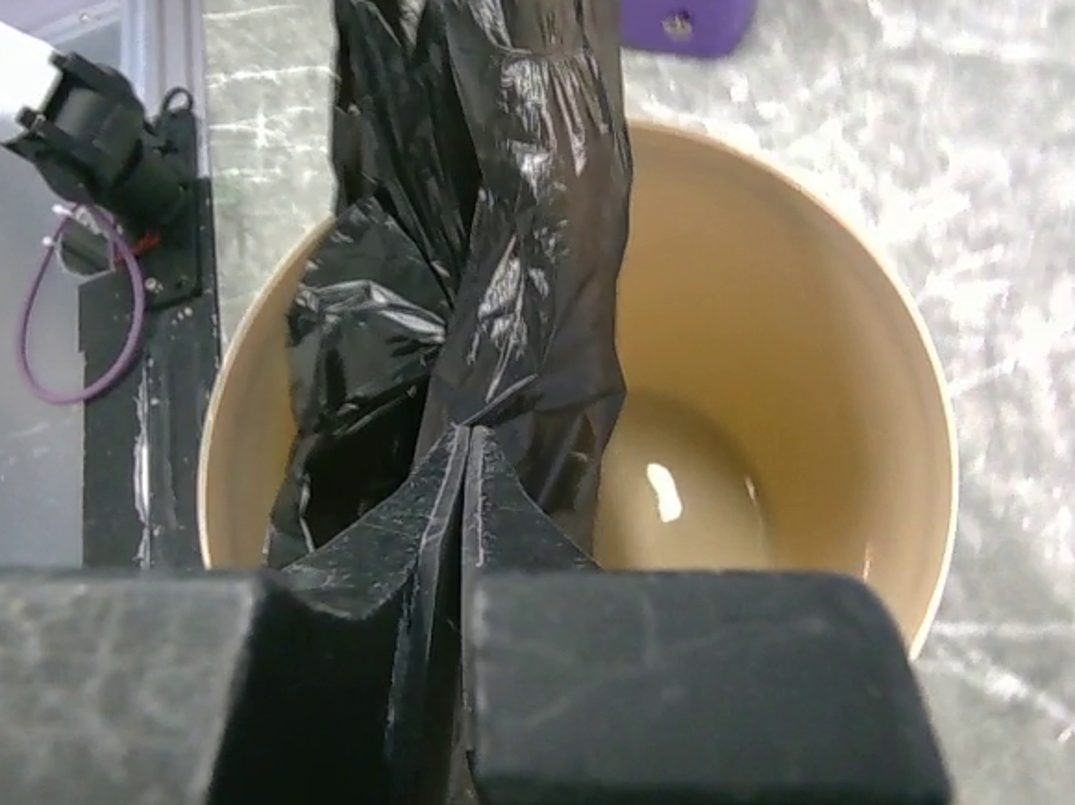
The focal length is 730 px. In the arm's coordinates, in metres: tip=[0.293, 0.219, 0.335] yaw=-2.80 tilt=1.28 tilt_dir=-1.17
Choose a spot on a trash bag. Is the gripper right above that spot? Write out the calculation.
Trash bag: at (406, 282)
Spot straight below the gripper: (470, 447)
Offset right in the picture ~ -0.031 m
Offset up in the picture ~ 0.063 m
Picture right, in the arm's axes = (cos(yaw), sin(yaw)) = (cos(-2.80), sin(-2.80)) = (-0.942, -0.335)
Picture up, in the arm's axes = (-sin(yaw), cos(yaw)) = (0.335, -0.942)
Move = offset right * picture right + offset up * picture up = -0.031 * (-0.942, -0.335) + 0.063 * (0.335, -0.942) = (0.050, -0.049) m
Goal = tip + move = (0.293, 0.219) + (0.050, -0.049) = (0.343, 0.170) m
Distance to move = sqrt(0.050**2 + (-0.049)**2) = 0.070 m
Lined up (within 0.02 m)? 0.070 >= 0.02, so no
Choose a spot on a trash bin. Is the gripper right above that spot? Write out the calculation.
Trash bin: at (835, 383)
Spot straight below the gripper: (470, 447)
Offset right in the picture ~ 0.103 m
Offset up in the picture ~ 0.053 m
Picture right, in the arm's axes = (cos(yaw), sin(yaw)) = (cos(-2.80), sin(-2.80)) = (-0.942, -0.335)
Picture up, in the arm's axes = (-sin(yaw), cos(yaw)) = (0.335, -0.942)
Move = offset right * picture right + offset up * picture up = 0.103 * (-0.942, -0.335) + 0.053 * (0.335, -0.942) = (-0.079, -0.084) m
Goal = tip + move = (0.293, 0.219) + (-0.079, -0.084) = (0.214, 0.135) m
Distance to move = sqrt((-0.079)**2 + (-0.084)**2) = 0.115 m
Lined up (within 0.02 m)? 0.115 >= 0.02, so no
